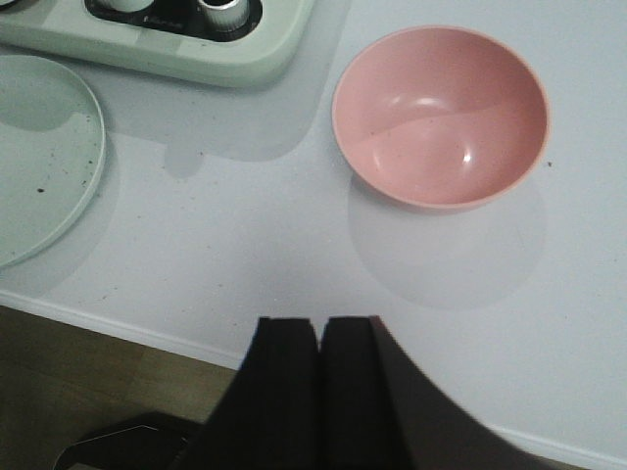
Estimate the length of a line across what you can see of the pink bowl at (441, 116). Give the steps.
Physical span ≈ 13.1 cm
Edges: (333, 117), (546, 117)
Span in the image = 546 − 333 = 213 px
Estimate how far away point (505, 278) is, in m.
0.324
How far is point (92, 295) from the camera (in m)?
0.337
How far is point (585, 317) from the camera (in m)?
0.311
